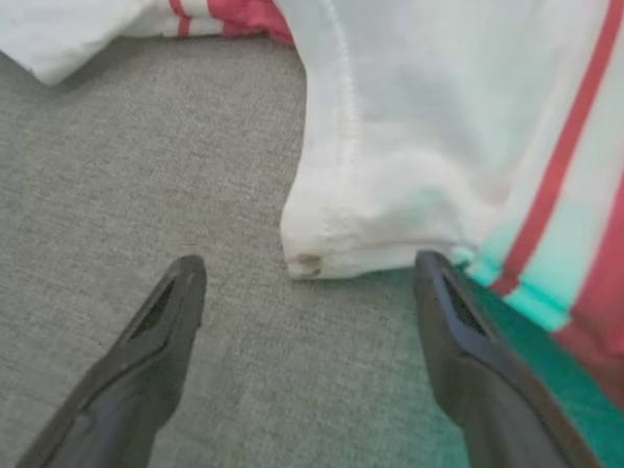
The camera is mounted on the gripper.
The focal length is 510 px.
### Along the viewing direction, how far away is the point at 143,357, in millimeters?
78 mm

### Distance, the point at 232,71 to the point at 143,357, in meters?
0.112 m

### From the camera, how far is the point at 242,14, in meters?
0.166 m

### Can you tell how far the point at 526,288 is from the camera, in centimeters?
9.8 cm

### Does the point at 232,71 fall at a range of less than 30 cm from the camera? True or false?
True

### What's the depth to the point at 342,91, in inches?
5.2 in

